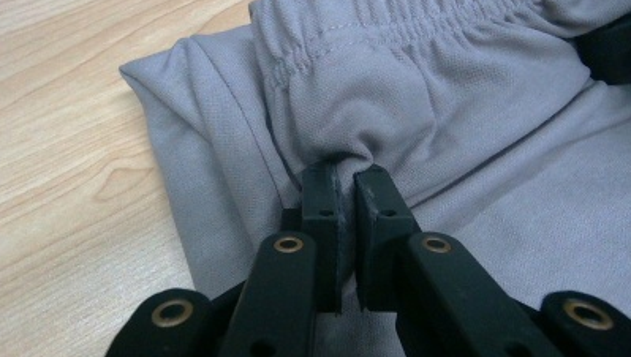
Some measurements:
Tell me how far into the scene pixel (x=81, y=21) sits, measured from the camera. That's 16 cm.
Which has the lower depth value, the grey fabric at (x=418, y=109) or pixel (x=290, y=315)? That would be pixel (x=290, y=315).
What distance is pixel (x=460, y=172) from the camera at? Looks like 11 cm.
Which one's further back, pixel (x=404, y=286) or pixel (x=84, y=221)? I'd go with pixel (x=84, y=221).
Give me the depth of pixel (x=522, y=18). It's about 12 cm away.
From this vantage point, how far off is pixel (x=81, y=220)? Around 12 cm.
